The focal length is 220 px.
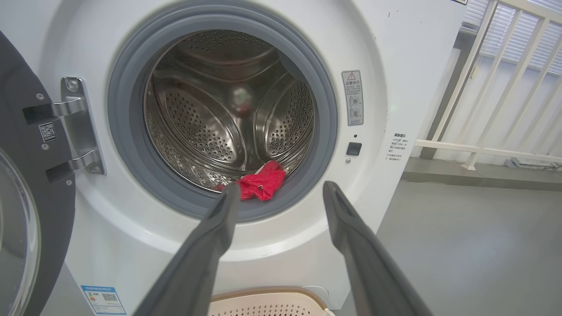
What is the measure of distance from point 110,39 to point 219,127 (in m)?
0.44

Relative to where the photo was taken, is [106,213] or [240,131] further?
[240,131]

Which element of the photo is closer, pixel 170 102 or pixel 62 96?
pixel 62 96

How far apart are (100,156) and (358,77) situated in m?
0.38

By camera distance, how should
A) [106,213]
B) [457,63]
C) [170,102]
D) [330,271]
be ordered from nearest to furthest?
[106,213] < [330,271] < [170,102] < [457,63]

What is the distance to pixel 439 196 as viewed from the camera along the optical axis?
1126 mm

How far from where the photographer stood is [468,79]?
1.24 metres

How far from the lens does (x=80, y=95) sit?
0.26 m

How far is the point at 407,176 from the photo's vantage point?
4.062ft

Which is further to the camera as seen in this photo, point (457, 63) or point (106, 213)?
point (457, 63)

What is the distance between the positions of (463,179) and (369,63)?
1.48 m

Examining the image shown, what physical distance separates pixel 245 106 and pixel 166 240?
16.32 inches

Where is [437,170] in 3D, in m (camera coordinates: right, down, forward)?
(0.992, 0.113, 1.330)

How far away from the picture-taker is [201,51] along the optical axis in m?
0.53

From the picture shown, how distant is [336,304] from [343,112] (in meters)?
0.47

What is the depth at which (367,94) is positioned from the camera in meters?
0.31

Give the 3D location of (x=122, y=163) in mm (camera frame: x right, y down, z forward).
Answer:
(-232, 15, 309)

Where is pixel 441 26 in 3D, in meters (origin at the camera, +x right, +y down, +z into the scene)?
(0.207, -0.163, 0.264)

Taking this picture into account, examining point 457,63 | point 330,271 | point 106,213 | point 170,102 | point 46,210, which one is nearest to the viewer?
point 46,210

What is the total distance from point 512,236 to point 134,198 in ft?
4.61

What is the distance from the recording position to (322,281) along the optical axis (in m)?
0.46

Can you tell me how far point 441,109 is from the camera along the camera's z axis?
4.411 ft

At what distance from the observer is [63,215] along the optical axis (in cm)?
25.6
